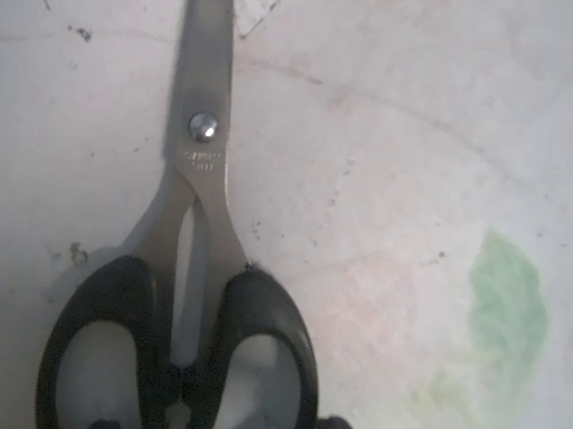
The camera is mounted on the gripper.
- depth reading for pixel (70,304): 8.9 cm
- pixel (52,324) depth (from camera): 9.1 cm
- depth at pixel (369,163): 9.9 cm
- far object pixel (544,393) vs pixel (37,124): Pixel (544,393)
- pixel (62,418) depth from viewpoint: 9.7 cm
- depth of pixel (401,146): 9.9 cm
